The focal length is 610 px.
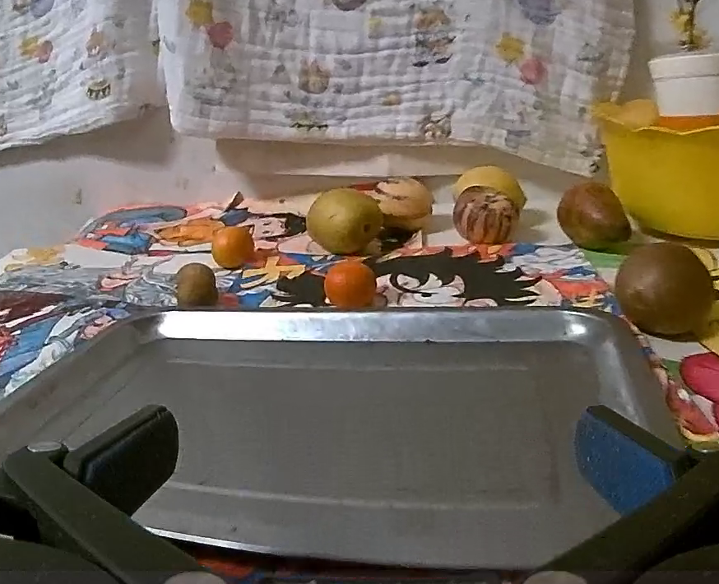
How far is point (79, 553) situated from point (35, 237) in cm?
78.2

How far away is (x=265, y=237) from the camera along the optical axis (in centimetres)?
58.4

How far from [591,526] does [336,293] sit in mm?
239

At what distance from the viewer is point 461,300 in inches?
15.65

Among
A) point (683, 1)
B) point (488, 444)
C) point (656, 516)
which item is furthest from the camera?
point (683, 1)

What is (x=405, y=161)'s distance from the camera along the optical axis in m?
0.616

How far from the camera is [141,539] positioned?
66 millimetres

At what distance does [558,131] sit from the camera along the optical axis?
0.566 meters

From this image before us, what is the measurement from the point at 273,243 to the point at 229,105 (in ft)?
0.480

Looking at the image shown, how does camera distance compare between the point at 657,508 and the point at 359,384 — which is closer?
the point at 657,508

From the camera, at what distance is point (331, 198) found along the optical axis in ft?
1.632

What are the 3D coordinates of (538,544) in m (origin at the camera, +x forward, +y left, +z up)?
(0.177, -0.055, -0.080)

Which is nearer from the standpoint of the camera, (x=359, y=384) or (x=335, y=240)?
(x=359, y=384)

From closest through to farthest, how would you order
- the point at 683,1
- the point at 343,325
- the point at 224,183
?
the point at 343,325 < the point at 683,1 < the point at 224,183

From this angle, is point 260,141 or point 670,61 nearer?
point 670,61

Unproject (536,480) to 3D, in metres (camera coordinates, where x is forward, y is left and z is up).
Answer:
(0.218, -0.066, -0.072)

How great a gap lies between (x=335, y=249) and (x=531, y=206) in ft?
0.732

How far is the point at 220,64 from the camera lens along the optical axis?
56.0cm

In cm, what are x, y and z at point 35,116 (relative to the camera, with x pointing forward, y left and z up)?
(65.6, 39.6, 20.9)

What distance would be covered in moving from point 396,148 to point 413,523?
1.530ft

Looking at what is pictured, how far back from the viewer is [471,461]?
237 millimetres

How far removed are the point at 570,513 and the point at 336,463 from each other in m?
0.098

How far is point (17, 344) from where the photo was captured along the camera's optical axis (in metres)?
0.374
